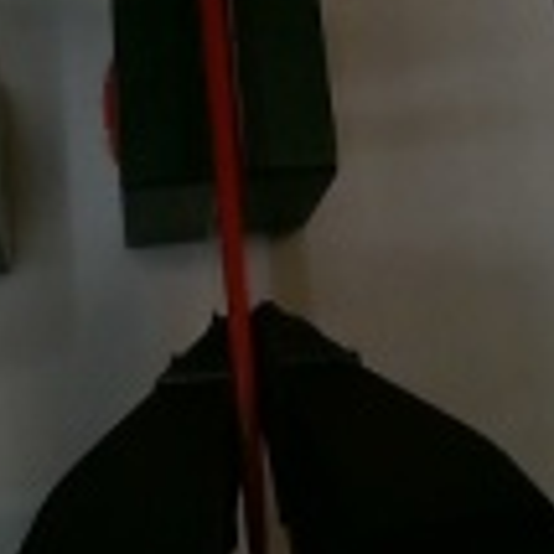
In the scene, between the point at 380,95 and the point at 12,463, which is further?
the point at 380,95

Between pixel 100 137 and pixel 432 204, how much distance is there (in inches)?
2.92

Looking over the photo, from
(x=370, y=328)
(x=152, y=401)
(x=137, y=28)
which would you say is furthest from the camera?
(x=370, y=328)

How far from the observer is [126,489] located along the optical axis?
0.276 ft

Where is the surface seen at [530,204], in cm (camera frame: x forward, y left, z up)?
(18.6, -5.8, 1.3)

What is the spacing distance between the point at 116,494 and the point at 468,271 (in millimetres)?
115

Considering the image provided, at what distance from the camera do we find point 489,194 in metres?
0.18

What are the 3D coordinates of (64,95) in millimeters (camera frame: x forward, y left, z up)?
(168, 46, 29)

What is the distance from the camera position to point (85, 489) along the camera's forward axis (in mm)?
84

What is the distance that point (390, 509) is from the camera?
0.08 metres

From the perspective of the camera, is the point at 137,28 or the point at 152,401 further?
the point at 137,28

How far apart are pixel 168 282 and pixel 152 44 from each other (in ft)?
0.13

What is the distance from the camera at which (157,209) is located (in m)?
0.15

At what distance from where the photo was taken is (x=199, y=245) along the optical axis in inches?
6.62

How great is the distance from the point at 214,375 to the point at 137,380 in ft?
0.18

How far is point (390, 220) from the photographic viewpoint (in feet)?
0.59

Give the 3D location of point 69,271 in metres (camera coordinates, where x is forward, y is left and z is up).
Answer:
(0.162, 0.043, 0.001)

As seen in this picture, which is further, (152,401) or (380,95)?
(380,95)

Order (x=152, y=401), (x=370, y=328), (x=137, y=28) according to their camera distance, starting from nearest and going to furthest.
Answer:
1. (x=152, y=401)
2. (x=137, y=28)
3. (x=370, y=328)

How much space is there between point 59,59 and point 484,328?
10.3 cm

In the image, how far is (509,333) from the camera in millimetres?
180

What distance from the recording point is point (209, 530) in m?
0.08

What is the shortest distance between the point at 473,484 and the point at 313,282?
91 mm
